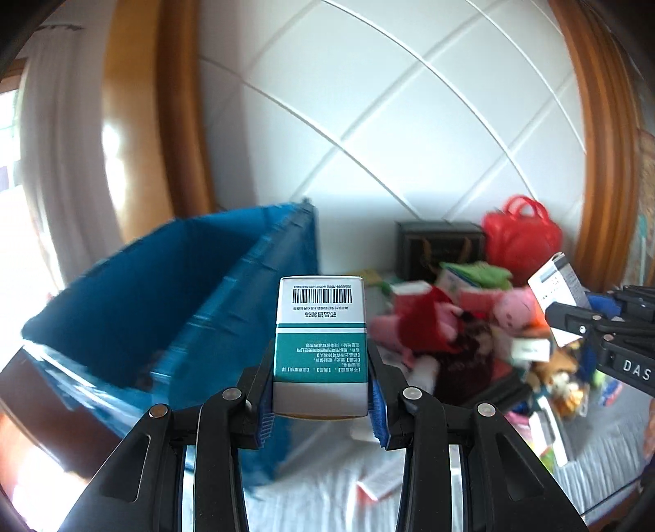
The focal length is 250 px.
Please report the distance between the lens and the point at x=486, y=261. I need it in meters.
0.680
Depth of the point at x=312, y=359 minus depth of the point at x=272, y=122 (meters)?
-0.594
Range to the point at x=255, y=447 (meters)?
0.064
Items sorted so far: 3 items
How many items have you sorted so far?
3 items
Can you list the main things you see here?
I see a small white and teal box in my gripper, a blue bin, a red case with a handle, a dark box, a pile of toys and other items, a white padded panel and a curtain.
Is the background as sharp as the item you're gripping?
No, the background looks softer and blurrier than the item in the gripper.
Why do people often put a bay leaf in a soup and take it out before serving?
It adds flavour while cooking but stays tough and unpleasant to chew.
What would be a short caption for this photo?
Gripper holding a small box near mixed clutter
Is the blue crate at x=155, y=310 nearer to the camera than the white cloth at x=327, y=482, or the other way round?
white cloth
